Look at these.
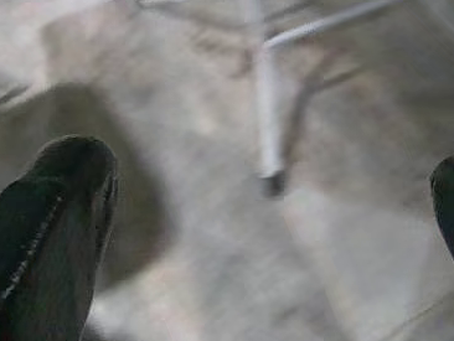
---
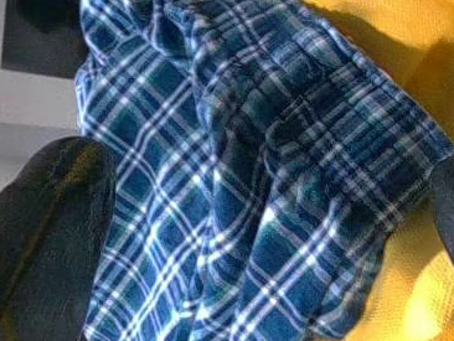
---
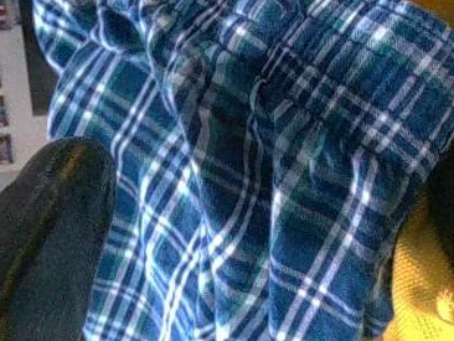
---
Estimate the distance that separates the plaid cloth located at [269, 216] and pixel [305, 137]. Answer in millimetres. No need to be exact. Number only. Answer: 18
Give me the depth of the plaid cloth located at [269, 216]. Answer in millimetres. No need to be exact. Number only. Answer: 103
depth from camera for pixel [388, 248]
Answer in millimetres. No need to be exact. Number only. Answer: 97
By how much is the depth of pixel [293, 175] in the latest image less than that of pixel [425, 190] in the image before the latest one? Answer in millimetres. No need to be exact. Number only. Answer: 21
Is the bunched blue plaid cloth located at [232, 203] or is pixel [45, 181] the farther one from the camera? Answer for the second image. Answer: bunched blue plaid cloth located at [232, 203]
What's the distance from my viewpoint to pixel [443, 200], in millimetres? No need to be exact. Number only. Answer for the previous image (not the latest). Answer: 97
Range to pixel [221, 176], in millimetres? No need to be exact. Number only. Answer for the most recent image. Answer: 103
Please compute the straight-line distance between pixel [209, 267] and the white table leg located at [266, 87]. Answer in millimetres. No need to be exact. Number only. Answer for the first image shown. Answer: 307
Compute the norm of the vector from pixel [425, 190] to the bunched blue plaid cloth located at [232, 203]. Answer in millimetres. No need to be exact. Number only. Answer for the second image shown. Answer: 48
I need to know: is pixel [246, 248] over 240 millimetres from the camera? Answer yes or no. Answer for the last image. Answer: no
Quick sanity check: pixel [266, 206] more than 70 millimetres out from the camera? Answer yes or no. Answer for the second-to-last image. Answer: yes
